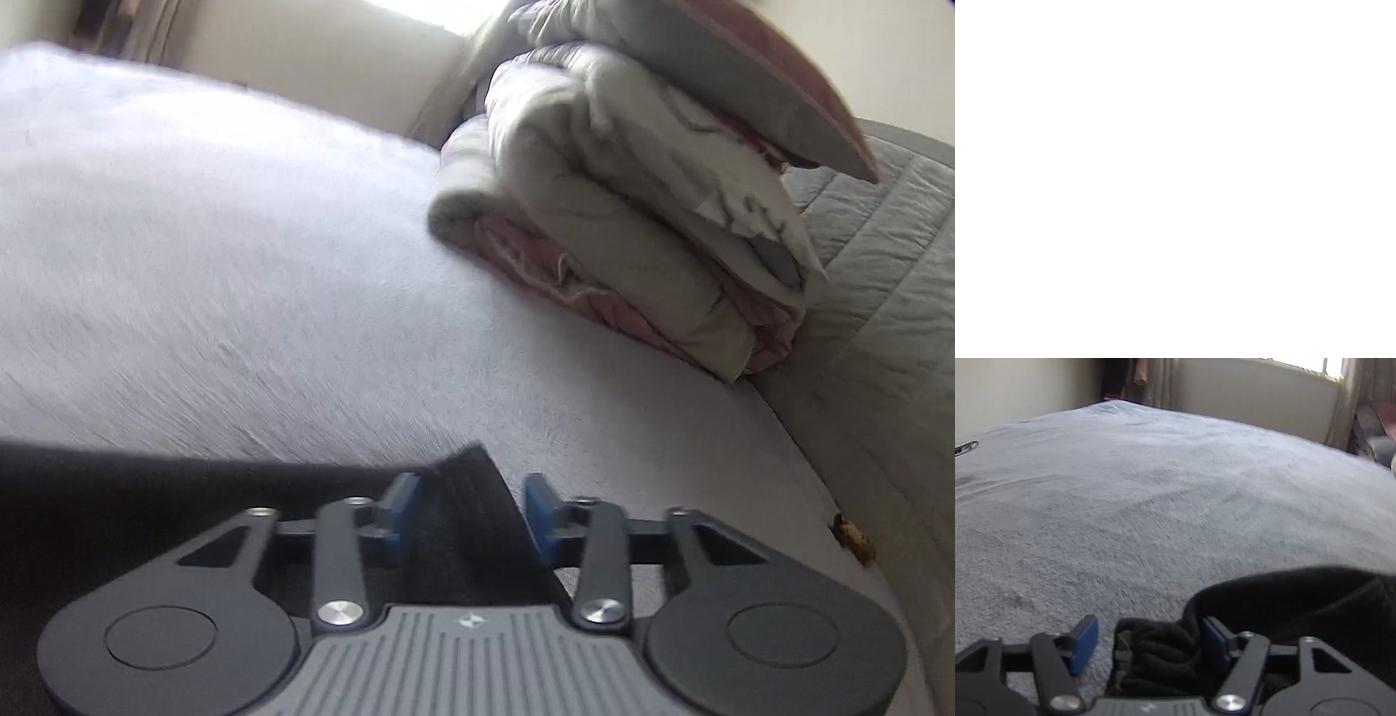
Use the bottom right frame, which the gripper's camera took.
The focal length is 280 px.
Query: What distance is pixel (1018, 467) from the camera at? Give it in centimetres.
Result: 40.7 centimetres
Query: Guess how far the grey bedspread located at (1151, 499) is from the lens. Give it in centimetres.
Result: 33.4 centimetres
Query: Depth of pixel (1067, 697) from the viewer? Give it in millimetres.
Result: 57 millimetres
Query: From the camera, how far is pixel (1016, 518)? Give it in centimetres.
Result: 26.5 centimetres
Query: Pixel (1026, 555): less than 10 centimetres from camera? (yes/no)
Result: No
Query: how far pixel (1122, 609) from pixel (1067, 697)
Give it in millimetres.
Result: 120 millimetres
